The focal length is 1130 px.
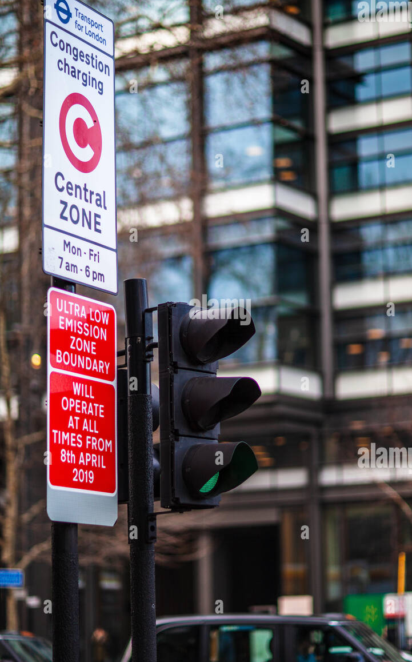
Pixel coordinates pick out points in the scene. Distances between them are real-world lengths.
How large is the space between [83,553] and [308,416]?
9758 millimetres

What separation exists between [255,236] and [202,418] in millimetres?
30162

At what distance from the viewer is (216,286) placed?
118ft

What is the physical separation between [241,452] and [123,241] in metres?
21.9

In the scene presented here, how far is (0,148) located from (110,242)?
13.1 m

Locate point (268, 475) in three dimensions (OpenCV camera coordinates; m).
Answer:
(2.07, 4.75, 37.30)

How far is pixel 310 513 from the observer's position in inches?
1428

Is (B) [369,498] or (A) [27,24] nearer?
(A) [27,24]

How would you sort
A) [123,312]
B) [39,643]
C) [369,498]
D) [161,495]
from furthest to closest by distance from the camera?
[369,498] → [123,312] → [39,643] → [161,495]

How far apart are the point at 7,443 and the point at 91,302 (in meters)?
21.9

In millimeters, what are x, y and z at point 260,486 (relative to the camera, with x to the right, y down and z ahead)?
(1803, 5119, 37268)

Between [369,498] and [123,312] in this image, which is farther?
[369,498]

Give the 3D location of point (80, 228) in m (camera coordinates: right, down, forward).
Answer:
(-0.59, -0.48, 5.30)

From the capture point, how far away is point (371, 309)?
36.6m

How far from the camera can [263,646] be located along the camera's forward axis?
13.3 metres

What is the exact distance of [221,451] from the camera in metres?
5.39

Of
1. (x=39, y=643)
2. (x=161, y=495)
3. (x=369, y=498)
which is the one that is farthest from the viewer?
(x=369, y=498)

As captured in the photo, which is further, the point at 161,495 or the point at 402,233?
the point at 402,233

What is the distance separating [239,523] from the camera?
123 feet

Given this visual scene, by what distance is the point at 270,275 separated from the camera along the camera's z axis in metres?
35.1

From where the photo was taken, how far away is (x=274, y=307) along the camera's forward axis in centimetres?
3492

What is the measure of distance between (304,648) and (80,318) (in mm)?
9054

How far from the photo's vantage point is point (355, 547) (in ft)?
117
